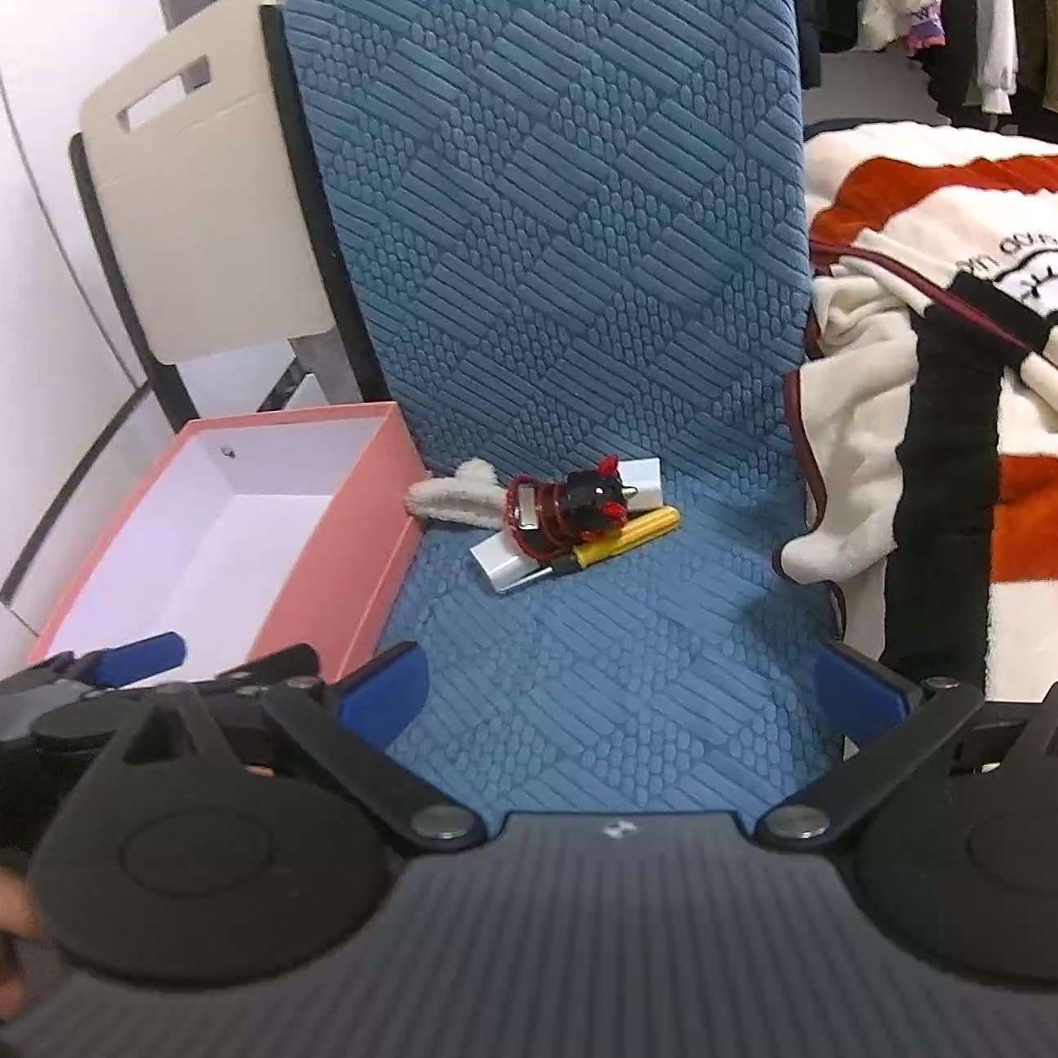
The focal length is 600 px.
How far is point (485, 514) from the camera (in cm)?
55.9
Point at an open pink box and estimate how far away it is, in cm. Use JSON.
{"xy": [353, 538], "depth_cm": 48.1}
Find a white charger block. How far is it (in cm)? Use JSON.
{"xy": [509, 564], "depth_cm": 51.0}
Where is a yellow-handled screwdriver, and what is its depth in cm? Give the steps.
Position in the image: (622, 538)
Opposite edges: (504, 589), (680, 513)
Apparent size = √((680 - 504)² + (589 - 513)²) = 192 px
Real size ≈ 16.5 cm
Distance from the camera = focal length · real size / apparent size = 600 · 16.5 / 192 = 51.6 cm
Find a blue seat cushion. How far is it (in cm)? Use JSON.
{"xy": [614, 652], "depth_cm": 44.3}
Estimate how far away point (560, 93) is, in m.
0.346
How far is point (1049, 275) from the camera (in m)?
0.354
